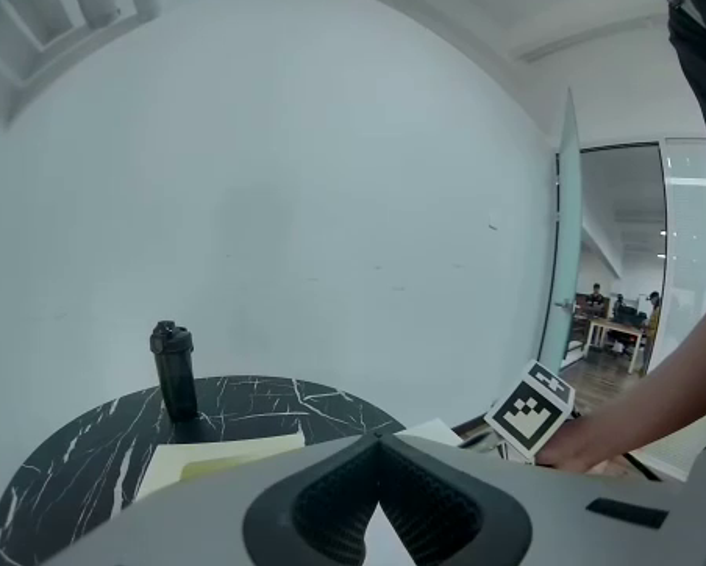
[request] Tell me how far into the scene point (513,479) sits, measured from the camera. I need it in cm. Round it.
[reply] 5 cm
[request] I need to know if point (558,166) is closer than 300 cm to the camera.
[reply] yes
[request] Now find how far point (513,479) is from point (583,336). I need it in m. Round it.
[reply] 5.27 m
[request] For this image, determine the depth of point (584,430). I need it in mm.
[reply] 149 mm
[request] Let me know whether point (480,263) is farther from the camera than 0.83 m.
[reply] yes
